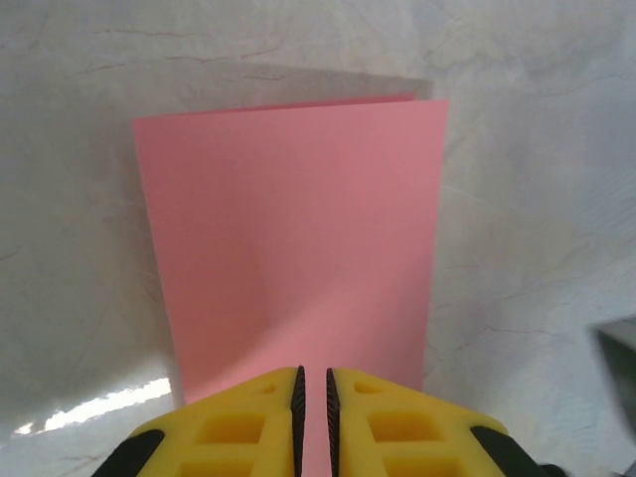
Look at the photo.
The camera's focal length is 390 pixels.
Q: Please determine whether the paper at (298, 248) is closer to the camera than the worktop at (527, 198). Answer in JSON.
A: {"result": true}
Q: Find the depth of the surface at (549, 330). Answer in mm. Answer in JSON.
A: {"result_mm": 232}
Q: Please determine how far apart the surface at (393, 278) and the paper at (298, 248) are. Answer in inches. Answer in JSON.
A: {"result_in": 1.7}
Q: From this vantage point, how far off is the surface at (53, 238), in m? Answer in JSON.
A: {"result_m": 0.082}
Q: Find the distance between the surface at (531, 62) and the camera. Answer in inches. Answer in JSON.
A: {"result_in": 6.5}
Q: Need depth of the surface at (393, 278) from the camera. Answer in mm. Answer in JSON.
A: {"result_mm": 141}
